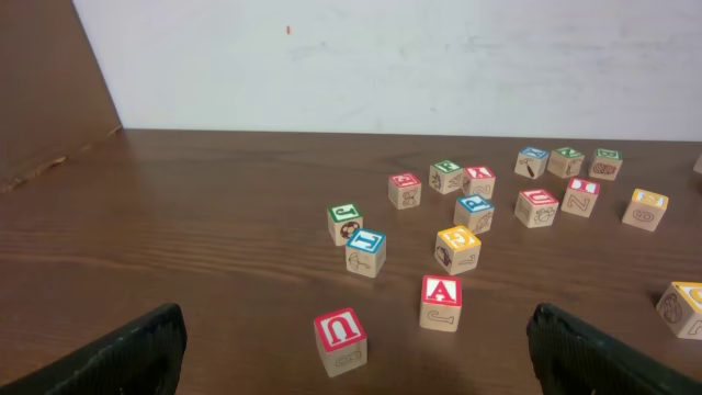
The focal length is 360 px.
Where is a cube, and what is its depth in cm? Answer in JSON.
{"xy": [441, 302], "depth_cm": 27.0}
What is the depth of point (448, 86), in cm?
56.3
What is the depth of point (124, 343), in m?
0.074
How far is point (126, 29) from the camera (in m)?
0.577
